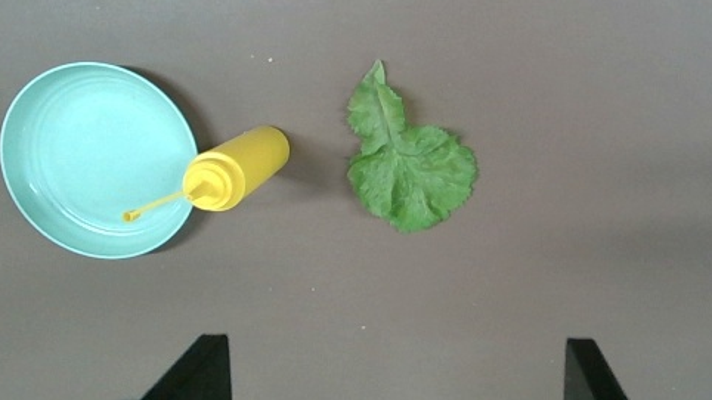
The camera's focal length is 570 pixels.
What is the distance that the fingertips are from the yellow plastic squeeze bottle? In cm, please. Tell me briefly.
My estimate: 29.9 cm.
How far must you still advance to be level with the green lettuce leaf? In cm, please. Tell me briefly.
That'd be 40.3 cm.
